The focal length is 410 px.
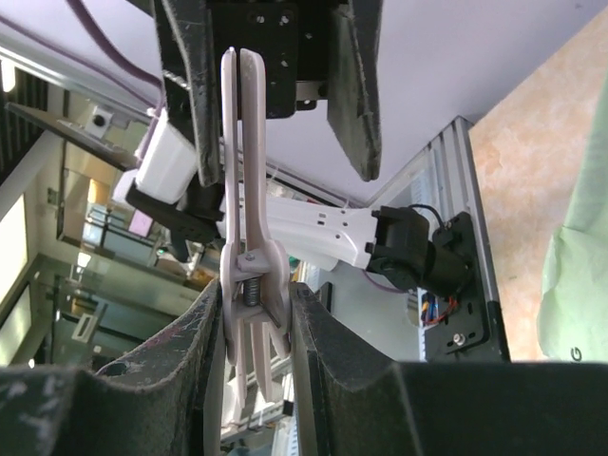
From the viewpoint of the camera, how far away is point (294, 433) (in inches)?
31.80

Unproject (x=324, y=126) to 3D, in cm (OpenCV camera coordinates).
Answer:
(3.7, -19.1, 78.3)

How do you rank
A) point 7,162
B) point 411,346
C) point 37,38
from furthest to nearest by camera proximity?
point 7,162 → point 37,38 → point 411,346

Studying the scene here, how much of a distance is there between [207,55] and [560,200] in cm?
47.0

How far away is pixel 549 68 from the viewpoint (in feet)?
1.910

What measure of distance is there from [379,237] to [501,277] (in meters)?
0.153

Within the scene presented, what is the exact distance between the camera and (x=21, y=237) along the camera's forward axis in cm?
406.4

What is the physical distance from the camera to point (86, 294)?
14.900 ft

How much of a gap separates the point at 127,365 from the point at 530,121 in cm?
62.7

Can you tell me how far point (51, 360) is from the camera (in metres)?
4.623

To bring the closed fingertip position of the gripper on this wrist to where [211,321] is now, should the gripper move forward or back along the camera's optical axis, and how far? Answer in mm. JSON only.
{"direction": "back", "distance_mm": 46}

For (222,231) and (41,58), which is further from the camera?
(41,58)

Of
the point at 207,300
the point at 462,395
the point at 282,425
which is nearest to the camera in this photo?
the point at 462,395

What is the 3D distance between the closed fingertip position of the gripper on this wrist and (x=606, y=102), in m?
0.228

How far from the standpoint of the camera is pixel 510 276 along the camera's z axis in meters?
0.499

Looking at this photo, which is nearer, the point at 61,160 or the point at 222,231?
the point at 222,231

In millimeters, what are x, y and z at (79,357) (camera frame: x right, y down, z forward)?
(-2667, 1538, 4653)

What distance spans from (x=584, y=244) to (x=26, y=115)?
747 mm

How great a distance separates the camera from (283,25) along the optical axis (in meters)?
0.182

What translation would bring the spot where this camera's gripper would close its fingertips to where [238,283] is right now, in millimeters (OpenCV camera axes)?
(-6, -4, -16)

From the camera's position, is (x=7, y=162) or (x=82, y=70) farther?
(x=7, y=162)

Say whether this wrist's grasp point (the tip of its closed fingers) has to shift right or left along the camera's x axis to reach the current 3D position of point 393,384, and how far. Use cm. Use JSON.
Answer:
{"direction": "right", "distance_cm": 2.4}

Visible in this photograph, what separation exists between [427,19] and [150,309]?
15.211 feet

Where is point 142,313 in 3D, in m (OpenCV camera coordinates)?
(-1.885, 0.987, 4.631)

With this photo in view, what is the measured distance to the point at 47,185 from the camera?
13.385 ft

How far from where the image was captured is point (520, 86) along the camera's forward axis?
62.1 centimetres

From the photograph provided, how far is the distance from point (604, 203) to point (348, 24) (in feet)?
0.589
